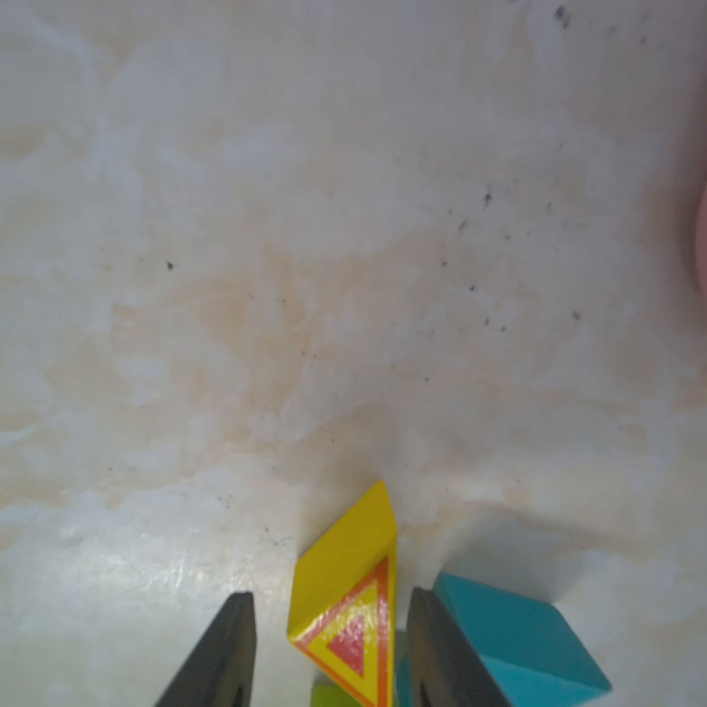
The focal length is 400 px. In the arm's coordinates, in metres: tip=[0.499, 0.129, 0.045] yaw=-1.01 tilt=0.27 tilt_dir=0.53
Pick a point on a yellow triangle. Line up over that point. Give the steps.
Yellow triangle: pixel (347, 551)
Spot straight below the gripper: (337, 584)
Gap right in the image ≈ 0.004 m
Gap up in the image ≈ 0.004 m
Image right, in the arm's axes = (cos(yaw), sin(yaw)) = (cos(-1.01), sin(-1.01)) = (0.532, -0.847)
Image up, in the arm's axes = (-sin(yaw), cos(yaw)) = (0.847, 0.532)
Move = gap right · image right + gap up · image up = 0.004 · (0.532, -0.847) + 0.004 · (0.847, 0.532) = (0.006, -0.001) m
Goal = tip + move = (0.499, 0.129) + (0.006, -0.001) = (0.505, 0.128) m
Length of the move = √(0.006² + (-0.001)²) = 0.006 m
Lined up to begin with (within 0.02 m)? 0.006 < 0.02, so yes
